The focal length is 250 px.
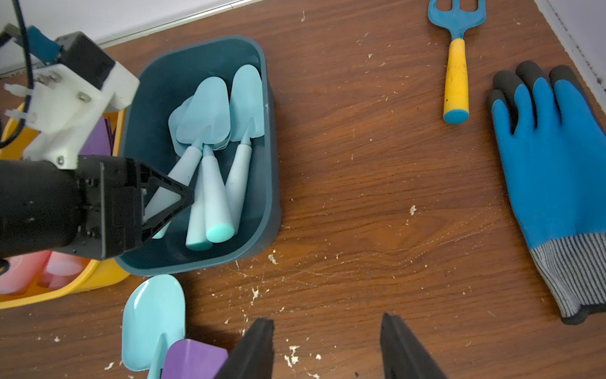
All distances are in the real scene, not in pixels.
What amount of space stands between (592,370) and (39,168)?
43.6 cm

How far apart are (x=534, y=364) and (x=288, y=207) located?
265 mm

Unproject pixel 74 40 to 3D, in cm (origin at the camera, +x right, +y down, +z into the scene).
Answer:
(-15.7, -9.6, 18.2)

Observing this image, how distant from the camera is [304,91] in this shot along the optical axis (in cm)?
34.8

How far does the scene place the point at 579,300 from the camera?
20.6 cm

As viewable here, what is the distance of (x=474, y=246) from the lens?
24.6 centimetres

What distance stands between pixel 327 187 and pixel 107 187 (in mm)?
202

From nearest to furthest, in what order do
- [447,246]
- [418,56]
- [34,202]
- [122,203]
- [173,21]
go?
[34,202] → [122,203] → [447,246] → [418,56] → [173,21]

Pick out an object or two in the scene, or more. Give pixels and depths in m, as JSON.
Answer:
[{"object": "rake", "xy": [454, 42], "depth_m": 0.306}, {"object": "teal box", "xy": [272, 181], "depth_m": 0.239}, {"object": "glove", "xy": [561, 181], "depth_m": 0.233}]

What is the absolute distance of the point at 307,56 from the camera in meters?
0.37

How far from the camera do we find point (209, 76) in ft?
1.11

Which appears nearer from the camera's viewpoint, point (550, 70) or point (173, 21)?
point (550, 70)

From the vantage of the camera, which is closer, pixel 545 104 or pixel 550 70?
pixel 545 104

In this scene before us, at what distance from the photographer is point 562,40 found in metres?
0.30

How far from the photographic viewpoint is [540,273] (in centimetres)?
22.7

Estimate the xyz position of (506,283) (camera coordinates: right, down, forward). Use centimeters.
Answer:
(19.6, 8.4, 23.0)

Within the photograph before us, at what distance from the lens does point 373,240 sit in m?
0.27

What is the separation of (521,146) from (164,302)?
1.330ft
